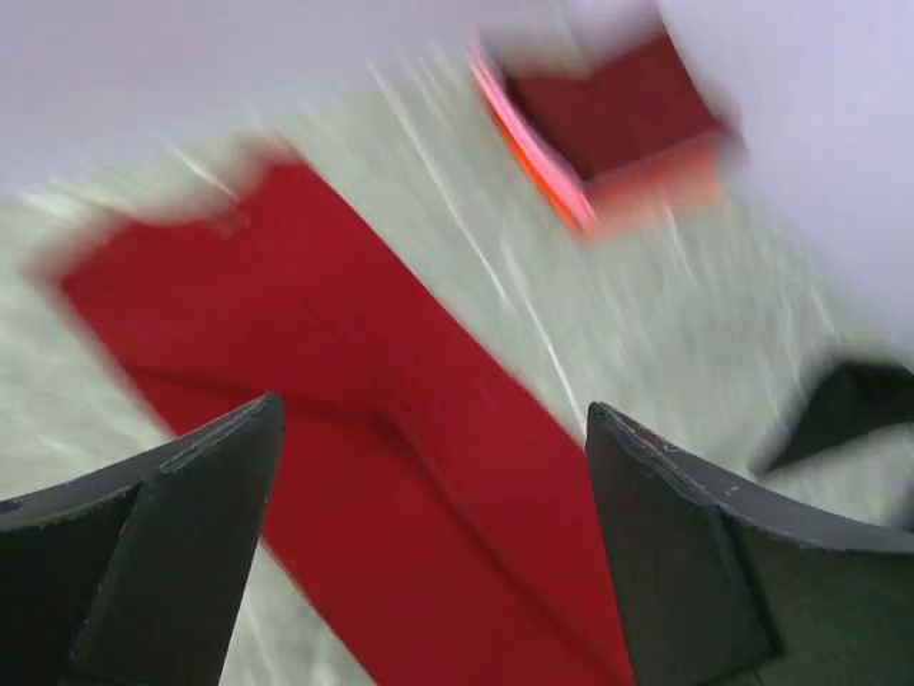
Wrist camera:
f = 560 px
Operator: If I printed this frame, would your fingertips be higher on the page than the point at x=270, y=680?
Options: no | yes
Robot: yes
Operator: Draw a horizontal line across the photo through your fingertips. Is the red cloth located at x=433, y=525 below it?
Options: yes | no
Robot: yes
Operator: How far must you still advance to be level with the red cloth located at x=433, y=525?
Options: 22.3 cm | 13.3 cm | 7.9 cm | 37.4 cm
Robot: 7.9 cm
